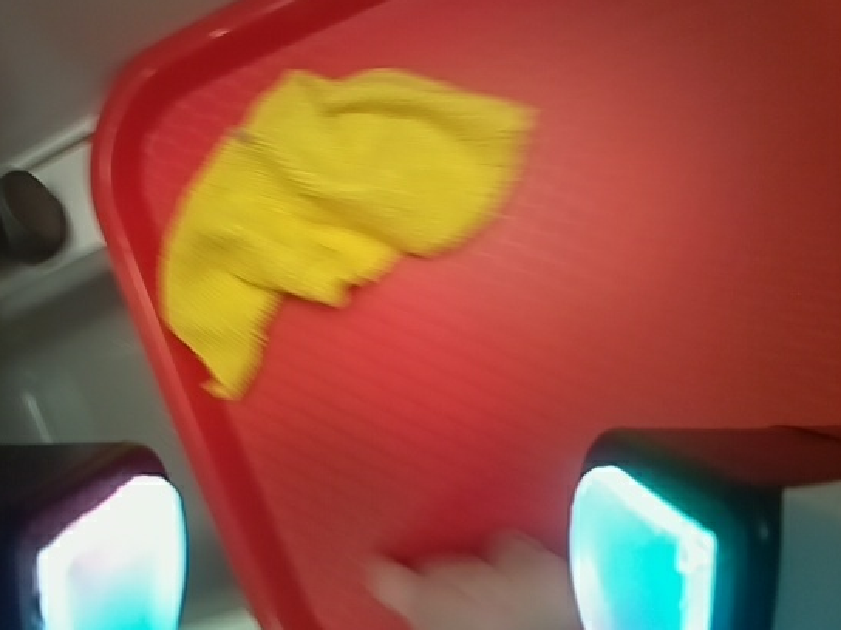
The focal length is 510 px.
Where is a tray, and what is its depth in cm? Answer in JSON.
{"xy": [671, 270], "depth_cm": 19.1}
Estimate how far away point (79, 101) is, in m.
0.226
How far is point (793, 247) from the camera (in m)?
0.183
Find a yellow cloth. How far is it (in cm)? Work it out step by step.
Location: (345, 175)
Opposite edges: (161, 306), (466, 93)
Size in pixels = √((466 - 161)² + (306 - 93)²) = 372 px
True size ≈ 14.6 cm
Depth = focal length · true size / size in pixels = 510 · 14.6 / 372 = 20.0 cm
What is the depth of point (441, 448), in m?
0.208
